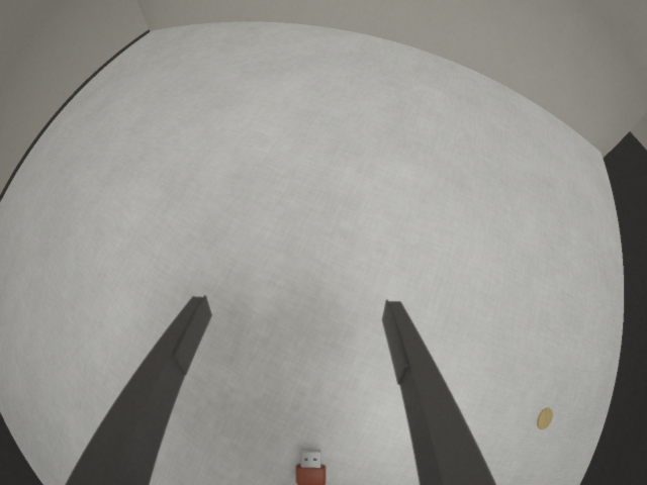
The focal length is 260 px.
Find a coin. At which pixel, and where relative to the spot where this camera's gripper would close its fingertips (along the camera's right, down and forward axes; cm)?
(544,418), offset (18.5, 11.2, 1.9)

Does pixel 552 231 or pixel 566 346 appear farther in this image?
pixel 552 231

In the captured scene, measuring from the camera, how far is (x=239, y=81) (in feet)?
0.831

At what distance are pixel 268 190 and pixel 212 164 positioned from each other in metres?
0.062

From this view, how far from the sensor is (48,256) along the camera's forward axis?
6.89 inches

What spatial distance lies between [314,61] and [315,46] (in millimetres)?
44

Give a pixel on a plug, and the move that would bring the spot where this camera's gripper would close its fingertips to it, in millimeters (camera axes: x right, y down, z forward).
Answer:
[310, 469], offset (4, 110, 16)

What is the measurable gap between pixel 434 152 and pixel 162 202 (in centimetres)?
24.1

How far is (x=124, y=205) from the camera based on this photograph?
19.3 centimetres

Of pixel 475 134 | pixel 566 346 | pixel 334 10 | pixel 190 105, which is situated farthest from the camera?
pixel 334 10

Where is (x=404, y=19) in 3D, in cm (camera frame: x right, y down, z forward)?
(11.1, -30.5, 25.3)

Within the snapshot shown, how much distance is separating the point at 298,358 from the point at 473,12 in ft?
1.365

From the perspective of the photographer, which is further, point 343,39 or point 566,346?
point 343,39

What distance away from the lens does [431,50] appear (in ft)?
0.915

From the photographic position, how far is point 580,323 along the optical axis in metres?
0.146

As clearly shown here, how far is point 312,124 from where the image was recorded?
0.722ft

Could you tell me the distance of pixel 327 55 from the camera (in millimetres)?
272

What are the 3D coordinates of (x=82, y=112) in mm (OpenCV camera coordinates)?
(-414, -223, 271)

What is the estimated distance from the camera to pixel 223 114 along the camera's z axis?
0.230 meters
